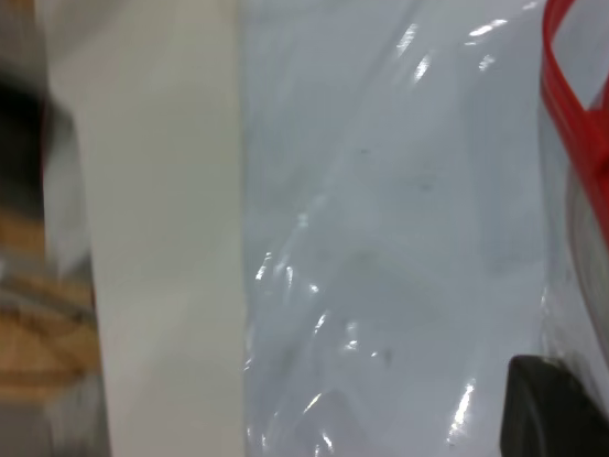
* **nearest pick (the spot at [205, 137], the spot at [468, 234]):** the spot at [468, 234]
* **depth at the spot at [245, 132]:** 323 mm
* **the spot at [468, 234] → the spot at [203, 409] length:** 146 mm
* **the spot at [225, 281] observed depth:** 303 mm
